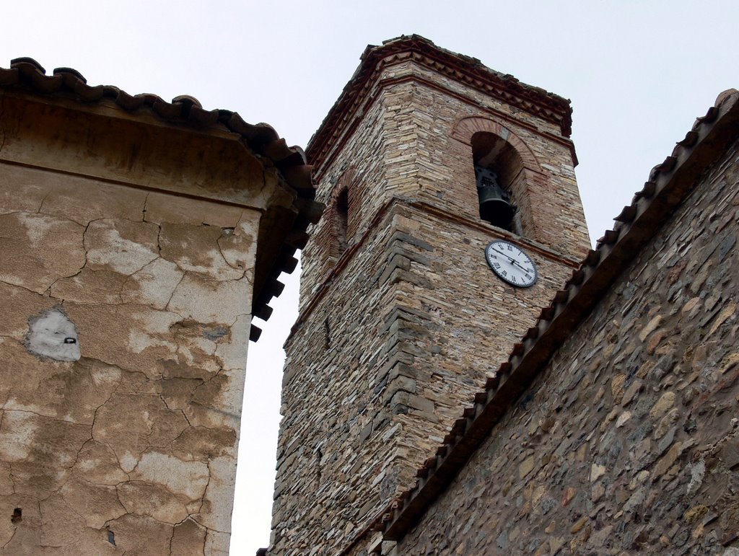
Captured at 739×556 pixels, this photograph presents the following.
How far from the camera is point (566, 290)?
5453 millimetres

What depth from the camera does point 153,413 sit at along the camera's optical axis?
10.5 feet

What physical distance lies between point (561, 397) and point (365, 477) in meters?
3.53

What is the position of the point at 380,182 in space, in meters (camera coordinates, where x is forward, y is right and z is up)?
(11.76, 0.15, 1.31)

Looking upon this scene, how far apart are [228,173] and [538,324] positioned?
249 cm

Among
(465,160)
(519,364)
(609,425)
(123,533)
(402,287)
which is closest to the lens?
(123,533)

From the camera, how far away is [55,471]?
2.95 m

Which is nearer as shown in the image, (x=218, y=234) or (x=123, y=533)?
(x=123, y=533)

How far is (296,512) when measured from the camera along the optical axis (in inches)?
384

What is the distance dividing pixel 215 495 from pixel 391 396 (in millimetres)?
5541

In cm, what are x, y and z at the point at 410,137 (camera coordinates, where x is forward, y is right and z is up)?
(1230, 59, 200)

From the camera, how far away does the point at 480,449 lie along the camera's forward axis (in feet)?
20.2

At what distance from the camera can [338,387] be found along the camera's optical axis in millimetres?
10141

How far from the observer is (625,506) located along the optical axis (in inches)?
175

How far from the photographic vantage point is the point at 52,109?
12.7 feet

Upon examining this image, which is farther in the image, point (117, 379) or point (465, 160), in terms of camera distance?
point (465, 160)

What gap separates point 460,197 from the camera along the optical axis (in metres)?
11.7

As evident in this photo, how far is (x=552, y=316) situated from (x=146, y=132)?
284cm

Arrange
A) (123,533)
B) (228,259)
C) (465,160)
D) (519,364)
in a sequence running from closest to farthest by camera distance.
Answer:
(123,533)
(228,259)
(519,364)
(465,160)

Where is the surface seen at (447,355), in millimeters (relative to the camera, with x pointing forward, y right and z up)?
(9188, 832, -829)

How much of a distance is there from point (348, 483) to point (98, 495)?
19.7 feet

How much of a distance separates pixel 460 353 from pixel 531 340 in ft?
12.0

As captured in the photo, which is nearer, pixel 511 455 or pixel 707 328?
pixel 707 328
